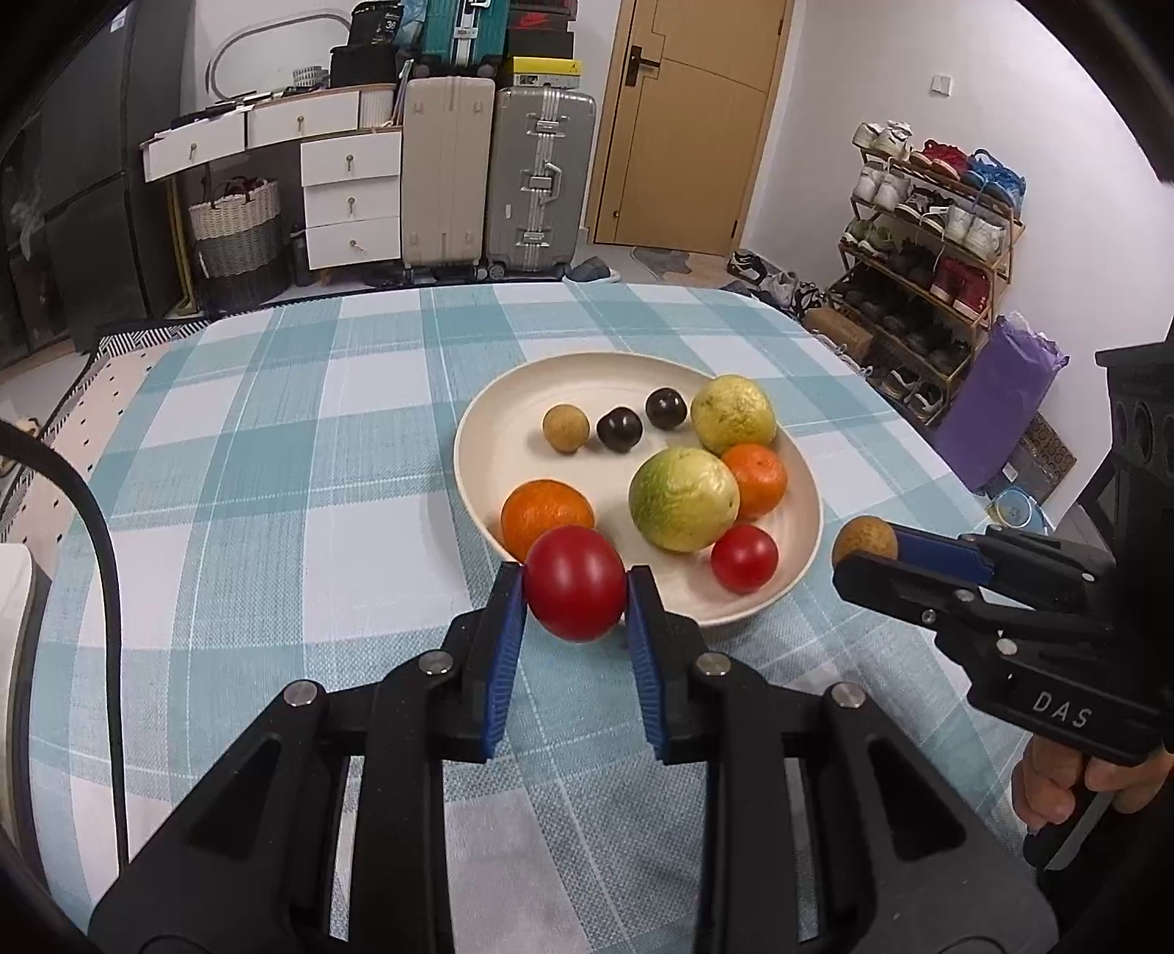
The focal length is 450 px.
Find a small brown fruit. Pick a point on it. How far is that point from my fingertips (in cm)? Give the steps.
Where the fingertips would meet: pixel (574, 578), depth ≈ 13.1 cm
Small brown fruit: pixel (566, 428), depth ≈ 28.9 cm
Forward = object depth - fingertip depth = 28.9 - 13.1 = 15.8 cm
Right of the fingertips ≈ -0.6 cm
Down from the fingertips ≈ -5.5 cm
Distance = sqrt(forward^2 + right^2 + down^2) = sqrt(15.8^2 + (-0.6)^2 + (-5.5)^2) = 16.7 cm
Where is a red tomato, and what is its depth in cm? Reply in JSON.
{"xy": [574, 582], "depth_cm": 12.3}
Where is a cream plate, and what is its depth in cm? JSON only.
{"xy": [485, 426], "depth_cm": 28.7}
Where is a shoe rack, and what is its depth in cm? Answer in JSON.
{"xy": [932, 243], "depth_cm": 131.4}
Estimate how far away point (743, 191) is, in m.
2.44
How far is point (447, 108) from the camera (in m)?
1.32
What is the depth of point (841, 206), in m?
1.91
